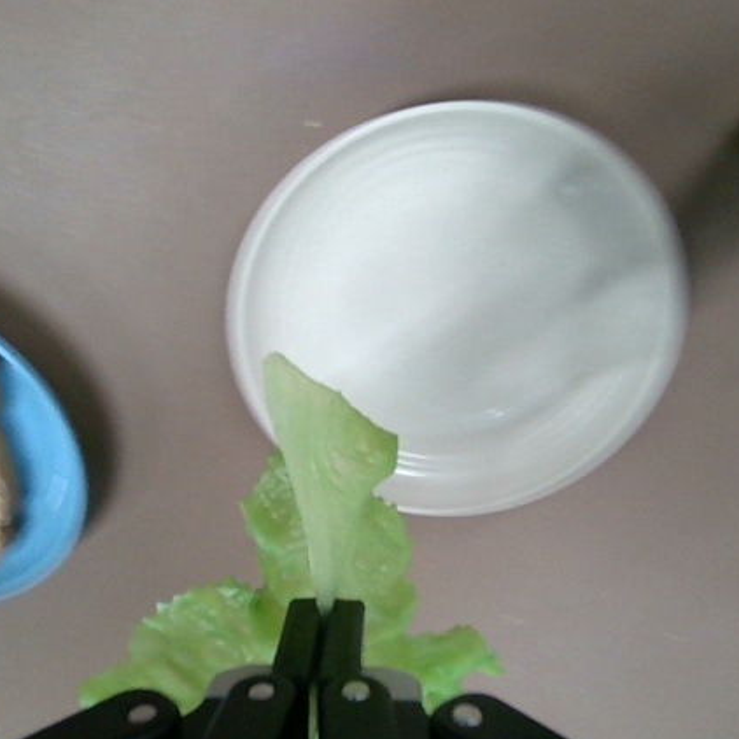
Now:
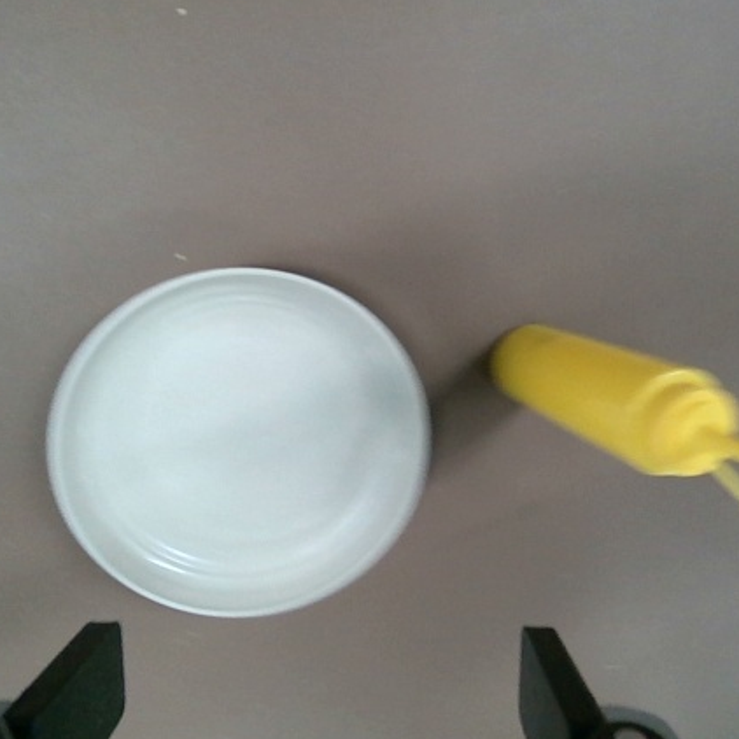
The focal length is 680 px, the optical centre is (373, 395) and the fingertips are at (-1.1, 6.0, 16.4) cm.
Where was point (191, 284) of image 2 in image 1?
[333, 157]
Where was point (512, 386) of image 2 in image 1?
out of view
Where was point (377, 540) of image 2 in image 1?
[633, 397]
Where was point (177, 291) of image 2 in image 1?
[320, 170]
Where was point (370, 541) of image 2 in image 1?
[625, 401]
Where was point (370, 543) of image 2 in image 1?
[625, 403]
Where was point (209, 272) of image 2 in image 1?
[348, 135]
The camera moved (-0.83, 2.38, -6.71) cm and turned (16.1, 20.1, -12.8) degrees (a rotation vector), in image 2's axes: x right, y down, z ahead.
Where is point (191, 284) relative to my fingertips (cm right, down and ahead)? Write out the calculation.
Same point in image 1: (333, 157)
Lens distortion: small
Without the rotation = (333, 157) rotated by (-16.1, -20.1, 12.8) degrees = (124, 318)
Shift in x = 124 - 191 = -67 px
Pixels from centre = 124 - 373 = -249 px
Depth = (focal length * move right - pixels from centre * move ahead) / shift = (680 * (-0.83) - (-249) * (-6.71)) / (-67) = (-564.4 - 1670.79) / (-67) = -2235.19 / (-67) = 33.4 cm
Right of the camera = (x - centre x) * depth / focal length = (191 - 373) * 33.4 / 680 = -8.9 cm
Down from the camera = (y - centre y) * depth / focal length = (284 - 395) * 33.4 / 680 = -5.5 cm
From the fingertips = (right, down, depth) - fingertips = (-8.9, -5.5, 33.4) - (-1.1, 6.0, 16.4) = (-7.8, -11.5, 17.0) cm
Between the fingers? no
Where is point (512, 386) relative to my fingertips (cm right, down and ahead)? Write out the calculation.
Same point in image 1: out of view, so can't triangulate
Depth by eye ≈ 39.1 cm
Right of the camera = (x - centre x) * depth / focal length = (512 - 373) * 39.1 / 680 = 8.0 cm
Down from the camera = (y - centre y) * depth / focal length = (386 - 395) * 39.1 / 680 = -0.5 cm
From the fingertips = (right, down, depth) - fingertips = (8.0, -0.5, 39.1) - (-1.1, 6.0, 16.4) = (9.1, -6.5, 22.7) cm
Between the fingers? no
